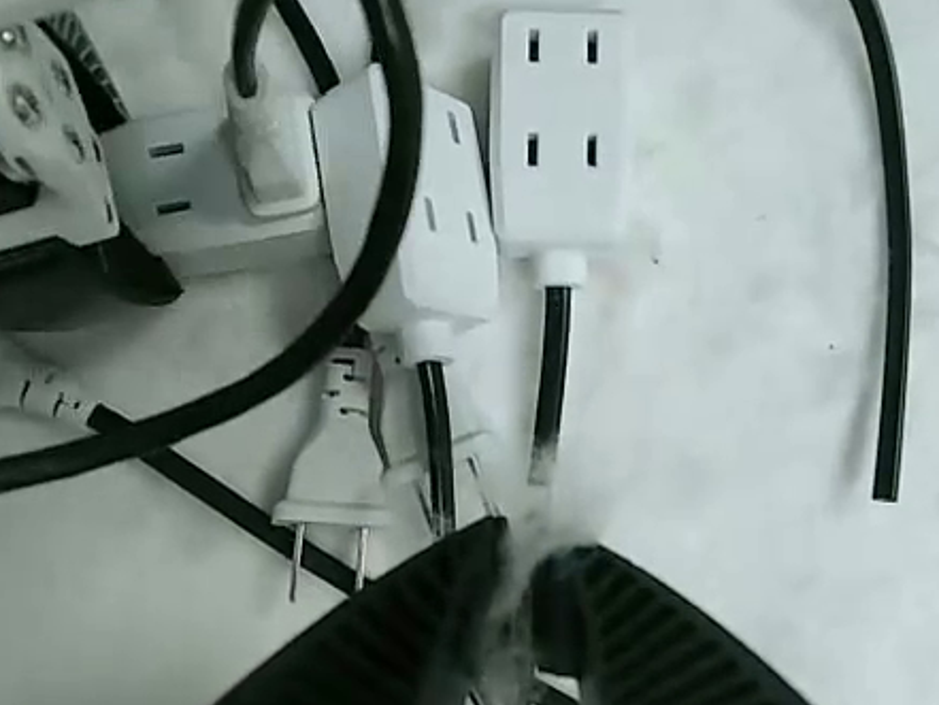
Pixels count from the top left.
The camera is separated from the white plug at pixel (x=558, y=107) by 0.194 metres.
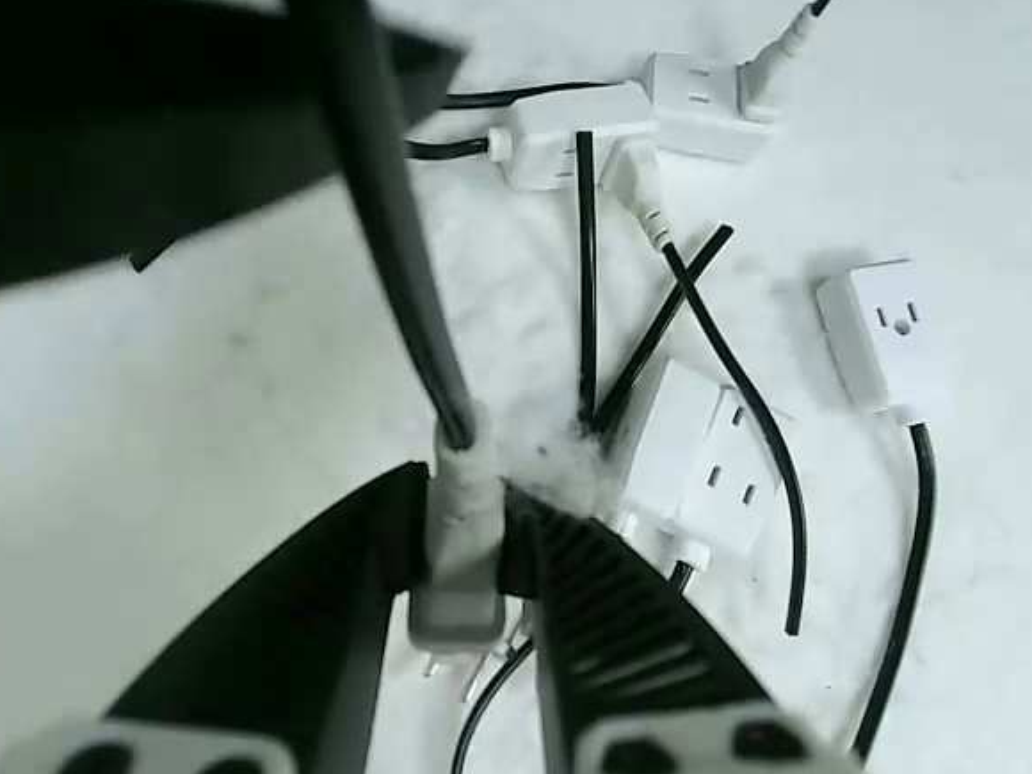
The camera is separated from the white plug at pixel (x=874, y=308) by 0.274 metres.
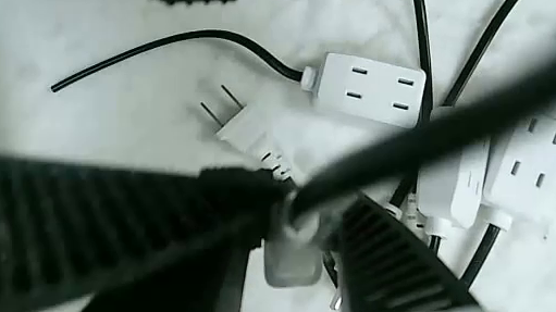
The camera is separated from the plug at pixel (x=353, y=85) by 0.230 metres.
